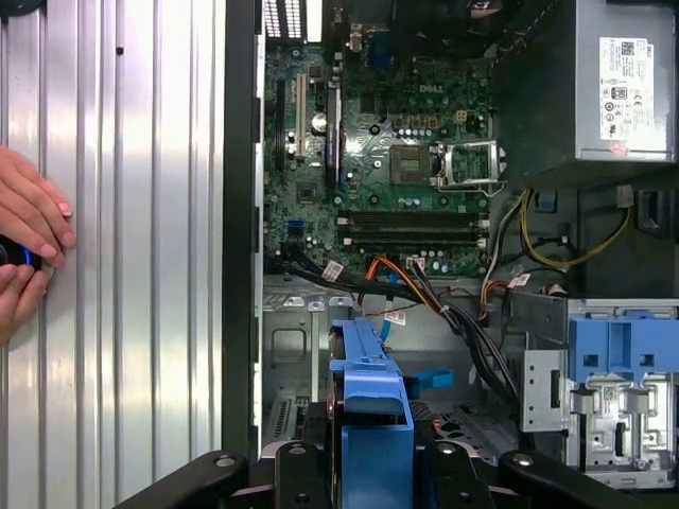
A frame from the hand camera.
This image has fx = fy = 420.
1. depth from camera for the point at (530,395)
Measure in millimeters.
311
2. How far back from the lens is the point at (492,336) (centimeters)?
41.2
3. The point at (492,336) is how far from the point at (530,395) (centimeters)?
10.4
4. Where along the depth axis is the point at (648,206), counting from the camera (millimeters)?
324
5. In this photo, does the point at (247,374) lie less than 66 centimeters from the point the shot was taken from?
Yes
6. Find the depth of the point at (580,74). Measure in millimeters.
317
